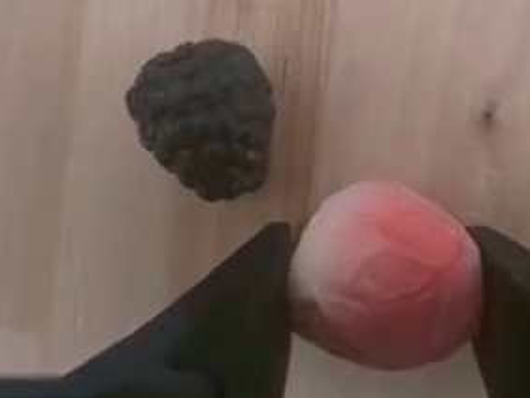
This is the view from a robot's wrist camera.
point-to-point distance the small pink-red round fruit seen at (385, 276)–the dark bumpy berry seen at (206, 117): 3.5 cm
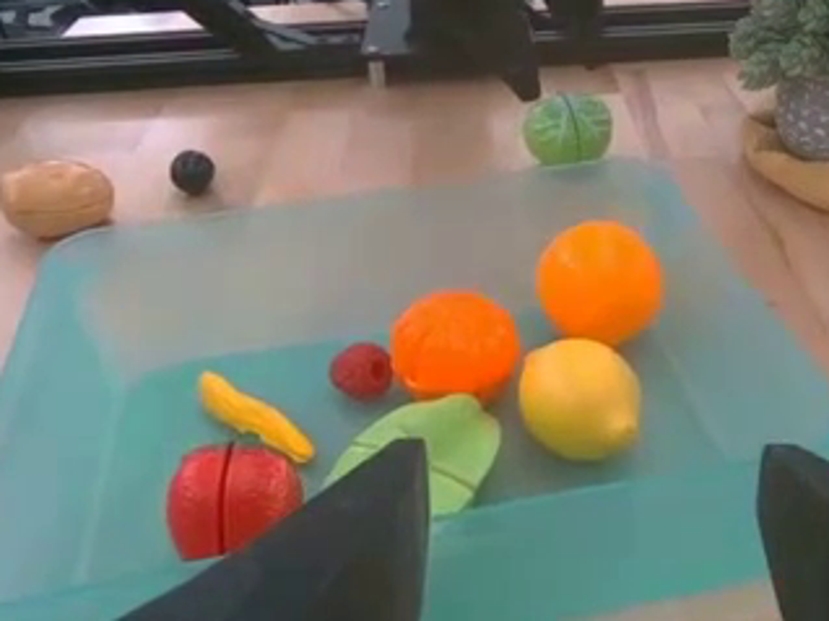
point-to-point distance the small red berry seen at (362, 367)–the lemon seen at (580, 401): 9.8 cm
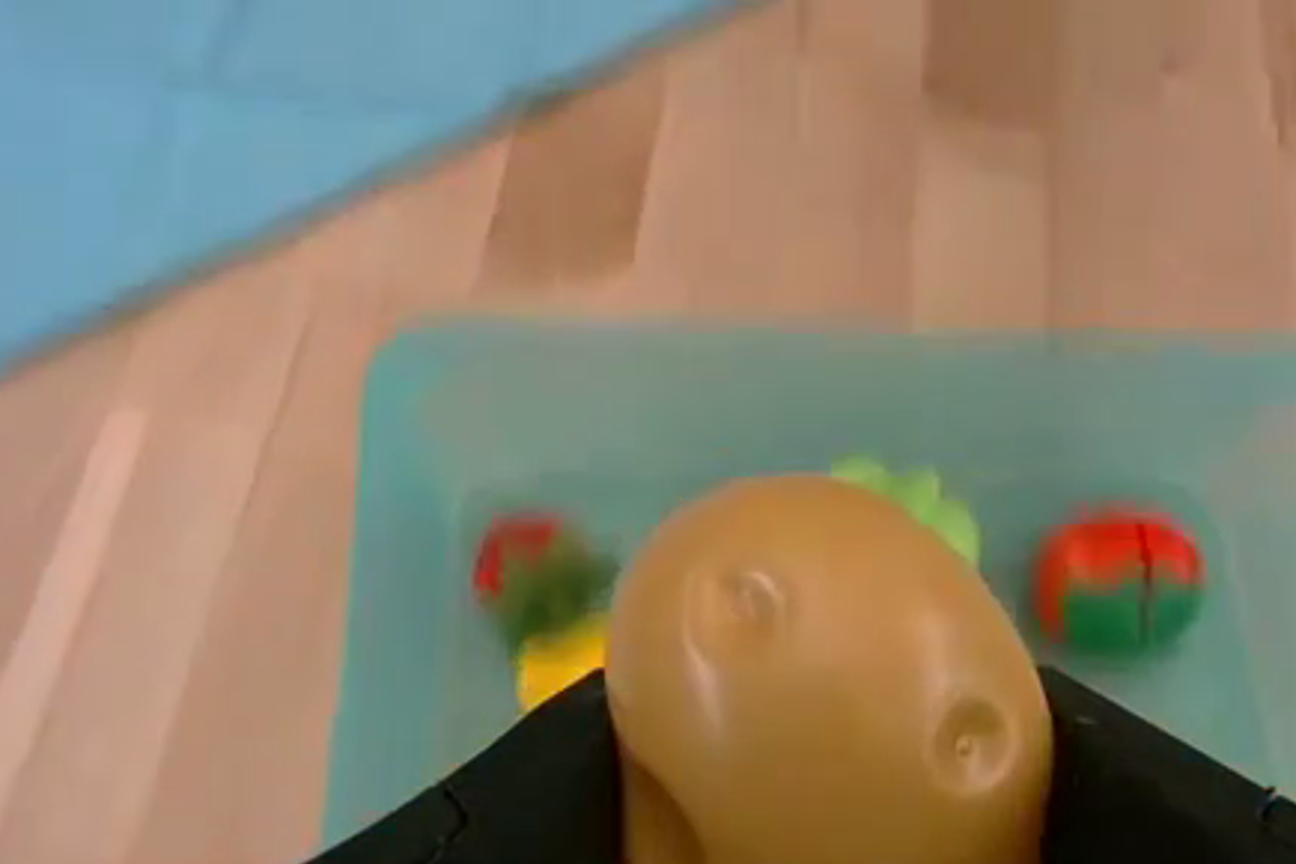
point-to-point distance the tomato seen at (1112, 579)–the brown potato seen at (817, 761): 18.5 cm
